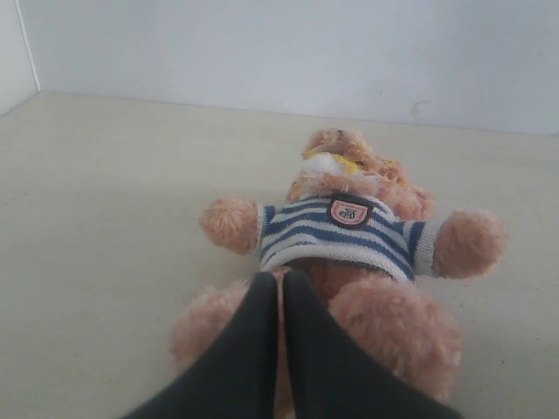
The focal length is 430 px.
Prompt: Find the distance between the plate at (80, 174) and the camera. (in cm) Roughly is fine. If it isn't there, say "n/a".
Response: n/a

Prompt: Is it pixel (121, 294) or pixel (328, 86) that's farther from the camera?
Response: pixel (328, 86)

